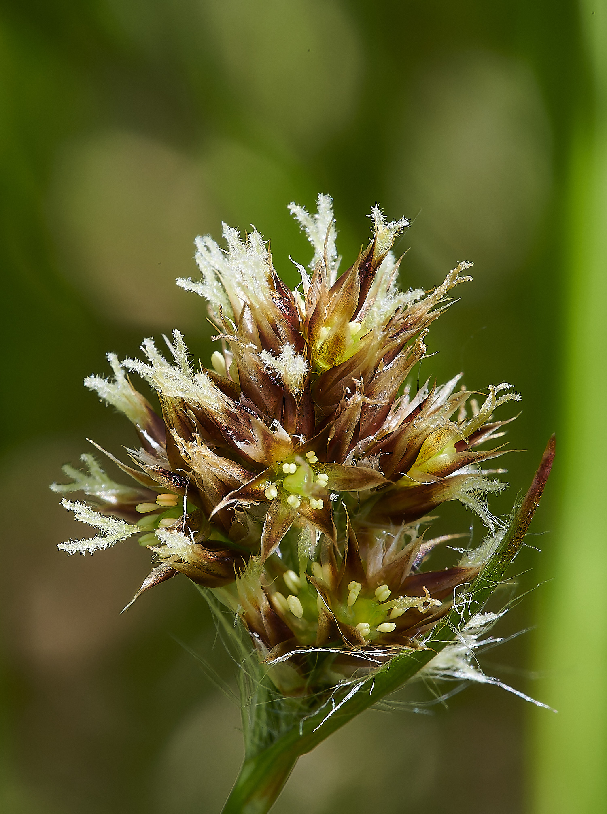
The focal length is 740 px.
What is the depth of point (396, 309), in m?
0.02
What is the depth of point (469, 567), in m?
0.02
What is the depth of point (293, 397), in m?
0.02
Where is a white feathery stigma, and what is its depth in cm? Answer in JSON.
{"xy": [100, 523], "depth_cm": 2.2}
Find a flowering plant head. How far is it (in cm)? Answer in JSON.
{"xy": [301, 456], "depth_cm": 2.1}
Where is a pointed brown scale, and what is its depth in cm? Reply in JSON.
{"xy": [417, 500], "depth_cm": 2.3}
